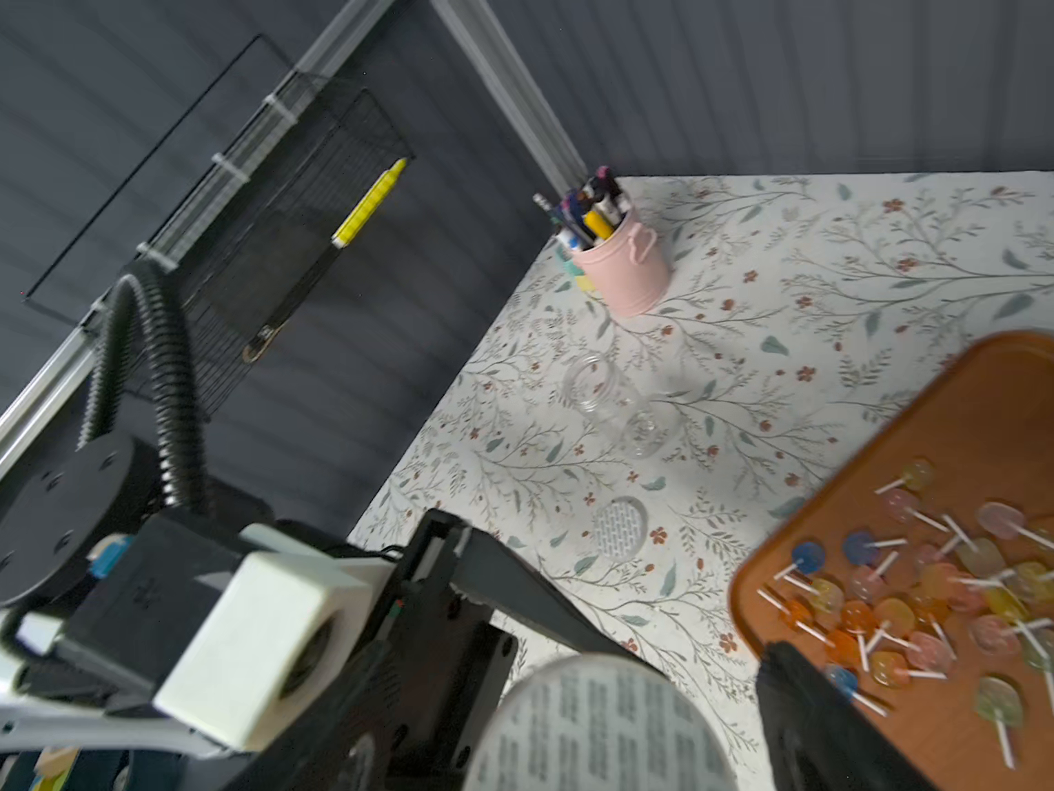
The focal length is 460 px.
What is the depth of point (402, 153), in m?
0.556
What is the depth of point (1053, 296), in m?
0.357
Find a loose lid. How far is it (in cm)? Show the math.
Pixel: (619, 528)
Edges: (592, 529), (647, 529)
Apparent size = 647 − 592 = 55 px
Physical size ≈ 5.8 cm
Depth = focal length × physical size ÷ apparent size = 460 × 5.8 ÷ 55 = 48.5 cm
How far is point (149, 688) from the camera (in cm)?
8.9
